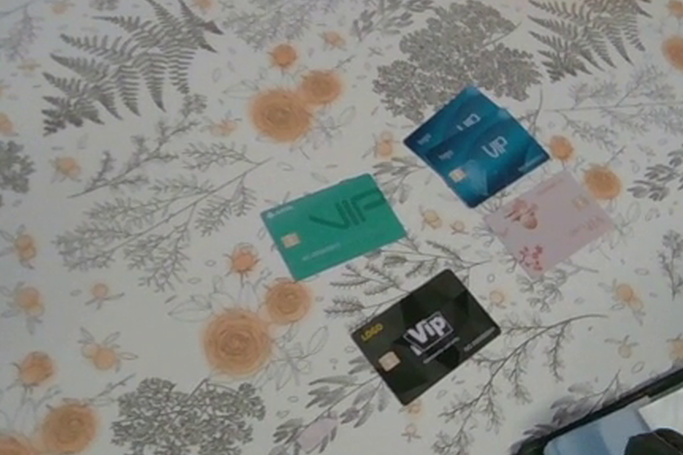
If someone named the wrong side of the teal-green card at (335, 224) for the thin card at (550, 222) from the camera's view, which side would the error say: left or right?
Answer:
left
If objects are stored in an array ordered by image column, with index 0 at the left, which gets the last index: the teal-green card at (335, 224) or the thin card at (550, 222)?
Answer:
the thin card
